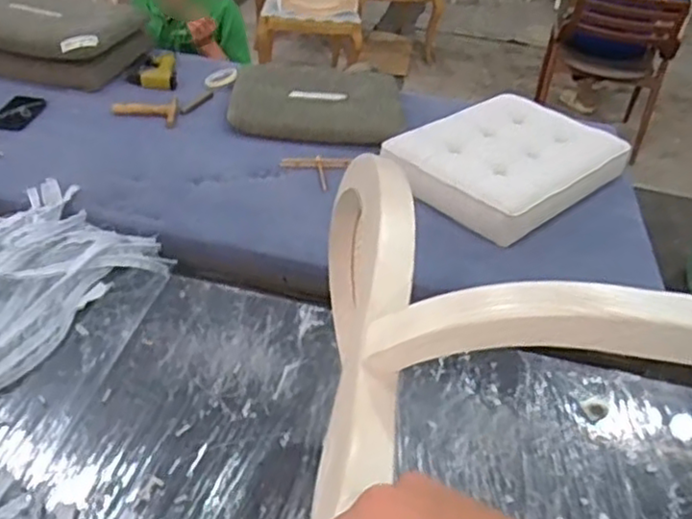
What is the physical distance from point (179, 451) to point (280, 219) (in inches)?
25.34

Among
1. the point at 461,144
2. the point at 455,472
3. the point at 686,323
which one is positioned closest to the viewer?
the point at 686,323

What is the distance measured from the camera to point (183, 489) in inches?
36.60

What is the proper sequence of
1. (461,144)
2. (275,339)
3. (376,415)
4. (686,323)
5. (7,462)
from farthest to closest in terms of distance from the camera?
(461,144) > (275,339) > (7,462) > (376,415) > (686,323)

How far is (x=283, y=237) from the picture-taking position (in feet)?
4.742

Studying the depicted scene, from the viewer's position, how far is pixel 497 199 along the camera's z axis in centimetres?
151.4

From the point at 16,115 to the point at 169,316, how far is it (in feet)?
2.960

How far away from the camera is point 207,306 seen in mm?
1226

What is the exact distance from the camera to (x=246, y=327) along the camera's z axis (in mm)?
1190

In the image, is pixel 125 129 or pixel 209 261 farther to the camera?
pixel 125 129

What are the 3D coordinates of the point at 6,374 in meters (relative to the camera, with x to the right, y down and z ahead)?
(-0.511, 0.173, 1.019)

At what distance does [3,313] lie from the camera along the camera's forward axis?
1.104 metres

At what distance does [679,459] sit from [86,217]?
112.0 cm

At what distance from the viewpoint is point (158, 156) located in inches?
67.45

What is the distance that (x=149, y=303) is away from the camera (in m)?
1.214

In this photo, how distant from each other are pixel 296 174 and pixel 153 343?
663mm

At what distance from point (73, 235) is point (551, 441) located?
3.016ft

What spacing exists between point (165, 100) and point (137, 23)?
395mm

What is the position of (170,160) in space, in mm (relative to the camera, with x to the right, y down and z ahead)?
(-434, -246, 1697)

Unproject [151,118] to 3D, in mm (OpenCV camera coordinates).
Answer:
(-515, -373, 1813)

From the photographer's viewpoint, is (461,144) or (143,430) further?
(461,144)

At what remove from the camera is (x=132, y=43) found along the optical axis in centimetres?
211.6
